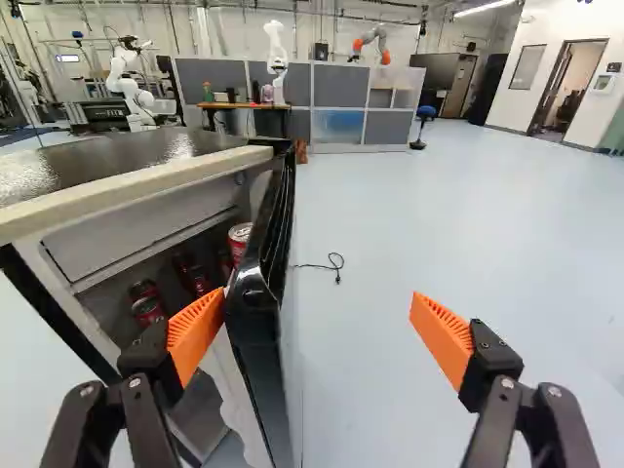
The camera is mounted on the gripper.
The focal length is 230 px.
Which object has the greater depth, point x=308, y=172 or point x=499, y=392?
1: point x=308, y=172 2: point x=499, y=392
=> 1
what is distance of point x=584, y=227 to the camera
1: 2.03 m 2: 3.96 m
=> 1
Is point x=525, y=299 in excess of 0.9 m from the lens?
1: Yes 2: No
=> 1
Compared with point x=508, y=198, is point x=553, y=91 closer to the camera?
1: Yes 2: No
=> 2
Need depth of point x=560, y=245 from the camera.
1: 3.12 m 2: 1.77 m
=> 2
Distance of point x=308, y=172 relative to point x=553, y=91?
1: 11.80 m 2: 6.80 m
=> 2
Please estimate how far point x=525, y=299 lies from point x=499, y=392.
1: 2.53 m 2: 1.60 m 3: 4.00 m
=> 2
